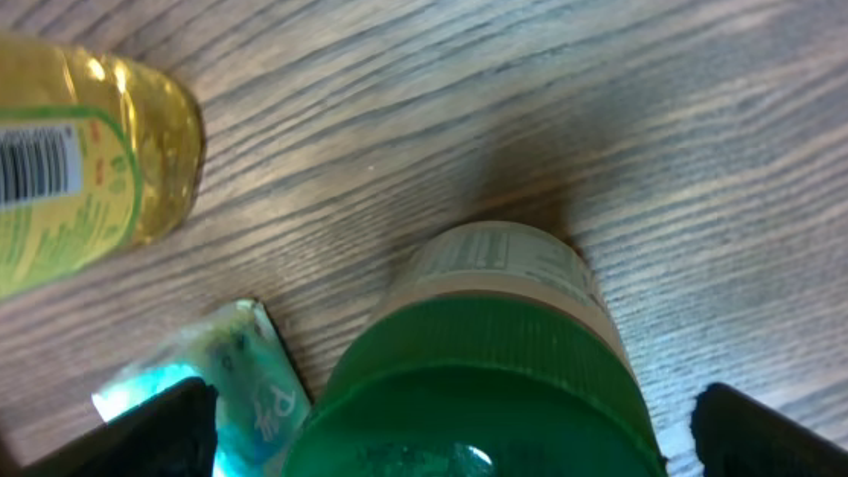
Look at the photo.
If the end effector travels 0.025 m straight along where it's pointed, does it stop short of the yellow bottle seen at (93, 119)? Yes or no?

Yes

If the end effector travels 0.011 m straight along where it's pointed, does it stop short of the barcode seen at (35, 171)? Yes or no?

Yes

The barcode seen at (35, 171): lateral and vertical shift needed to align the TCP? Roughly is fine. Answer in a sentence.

The offset is 0.09 m left and 0.04 m up.

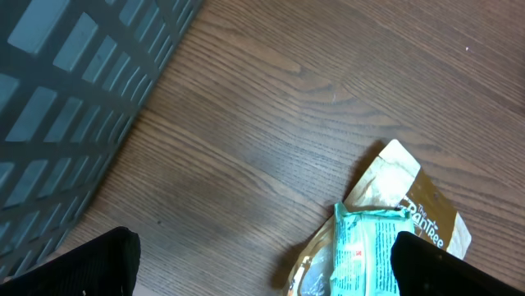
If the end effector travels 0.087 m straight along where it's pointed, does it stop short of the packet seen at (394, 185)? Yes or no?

Yes

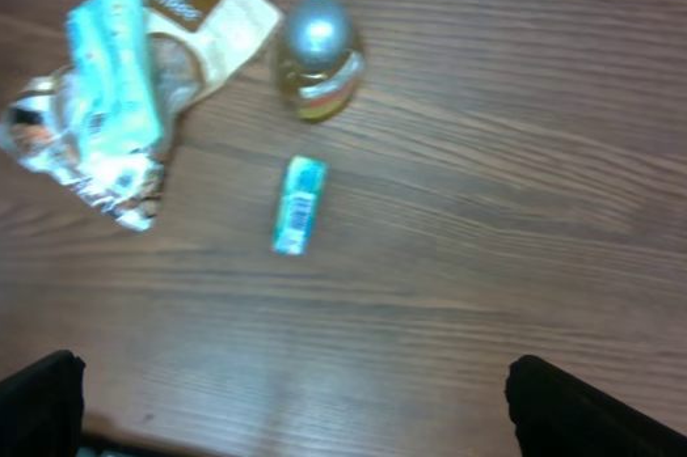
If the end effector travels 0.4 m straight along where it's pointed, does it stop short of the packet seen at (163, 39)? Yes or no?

No

